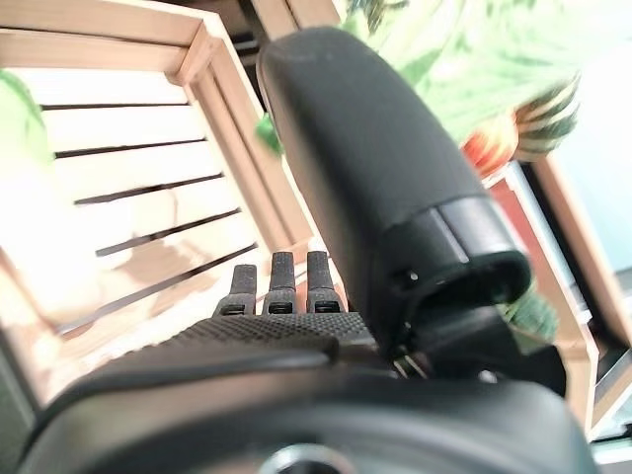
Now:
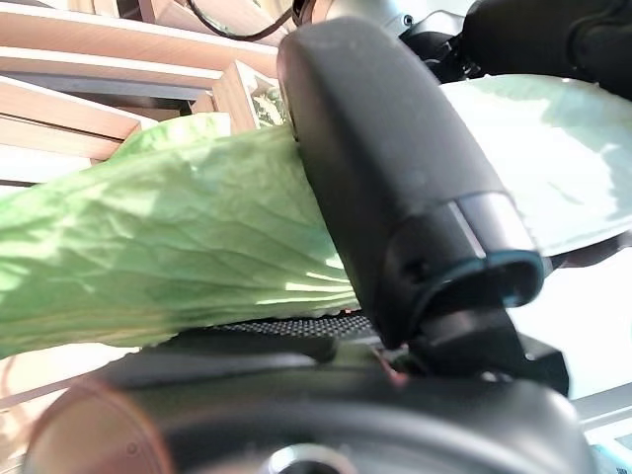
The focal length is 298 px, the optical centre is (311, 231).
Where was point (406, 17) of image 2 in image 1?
out of view
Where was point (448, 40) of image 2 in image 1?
out of view
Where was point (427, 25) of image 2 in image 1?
out of view
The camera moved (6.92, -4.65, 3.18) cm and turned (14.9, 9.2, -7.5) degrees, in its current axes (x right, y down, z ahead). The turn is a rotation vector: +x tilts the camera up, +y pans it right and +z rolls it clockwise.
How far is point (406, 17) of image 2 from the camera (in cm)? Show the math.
Same point in image 1: out of view, so can't triangulate
Depth by eye ≈ 15.5 cm
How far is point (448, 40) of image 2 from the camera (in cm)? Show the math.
Same point in image 1: out of view, so can't triangulate
Depth by eye ≈ 15.7 cm
